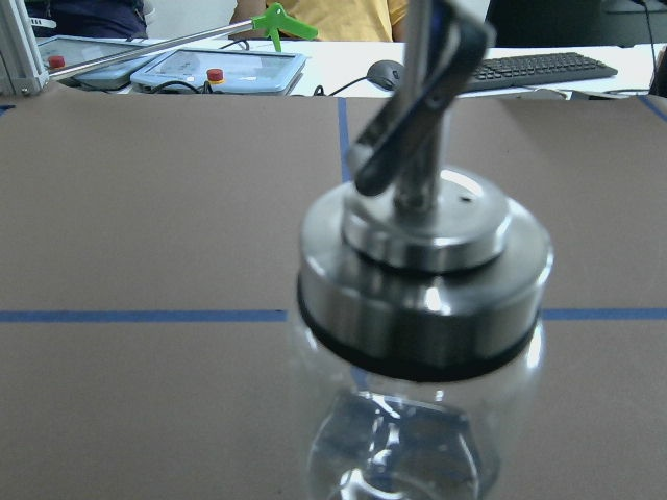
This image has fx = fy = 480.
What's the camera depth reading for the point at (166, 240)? Approximately 371 millimeters
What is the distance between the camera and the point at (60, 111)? Approximately 567 millimeters
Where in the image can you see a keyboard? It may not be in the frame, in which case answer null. (541, 69)
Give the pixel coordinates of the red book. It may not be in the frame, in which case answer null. null
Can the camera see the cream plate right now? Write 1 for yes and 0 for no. 0
